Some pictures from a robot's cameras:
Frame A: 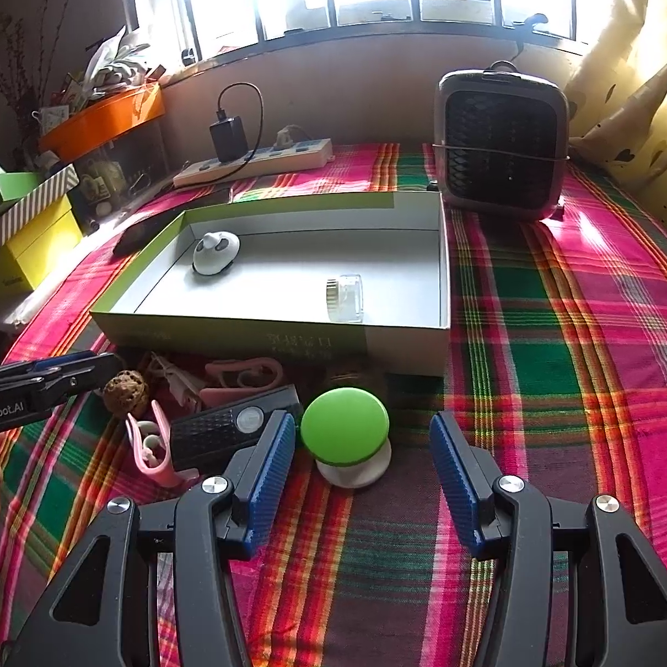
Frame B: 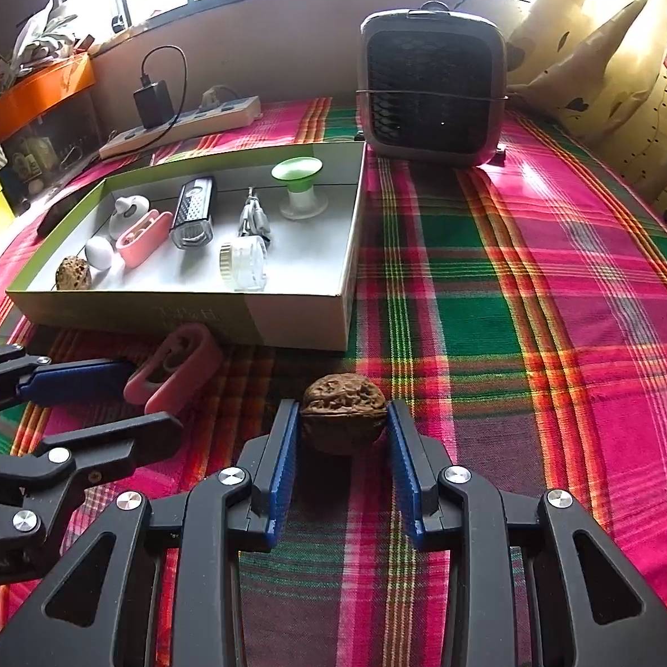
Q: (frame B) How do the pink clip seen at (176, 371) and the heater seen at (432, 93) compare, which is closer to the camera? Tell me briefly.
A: Should be the pink clip.
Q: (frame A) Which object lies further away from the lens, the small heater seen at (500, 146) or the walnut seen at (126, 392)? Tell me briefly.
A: I think the small heater.
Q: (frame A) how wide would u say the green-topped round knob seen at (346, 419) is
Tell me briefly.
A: roughly 0.031 m
